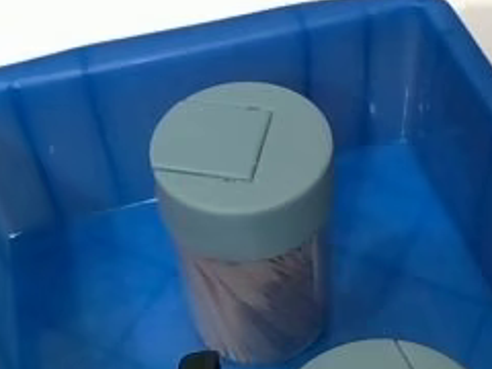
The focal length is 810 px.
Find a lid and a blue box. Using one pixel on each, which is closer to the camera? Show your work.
Lid: pixel (242, 148), depth ≈ 21.3 cm
Blue box: pixel (48, 326), depth ≈ 26.5 cm
Compare the depths: 21.3 < 26.5
Closer to the camera: lid
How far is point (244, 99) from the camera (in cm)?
22.8
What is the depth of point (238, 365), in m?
0.258
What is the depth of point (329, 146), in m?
0.217
